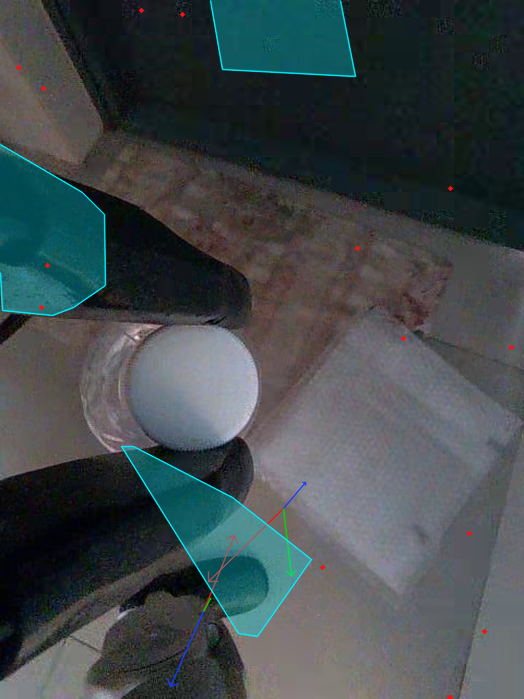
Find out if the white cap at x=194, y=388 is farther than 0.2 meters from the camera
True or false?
false
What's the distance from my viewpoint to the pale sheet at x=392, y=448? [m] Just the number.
0.622
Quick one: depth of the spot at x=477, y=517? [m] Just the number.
0.591
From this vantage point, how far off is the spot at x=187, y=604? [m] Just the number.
0.327
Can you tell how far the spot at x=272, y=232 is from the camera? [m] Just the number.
0.751
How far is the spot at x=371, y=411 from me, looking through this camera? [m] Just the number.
0.641
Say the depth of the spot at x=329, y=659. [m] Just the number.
0.558
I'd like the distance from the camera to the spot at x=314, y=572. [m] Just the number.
0.587
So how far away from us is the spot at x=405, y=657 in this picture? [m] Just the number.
0.552
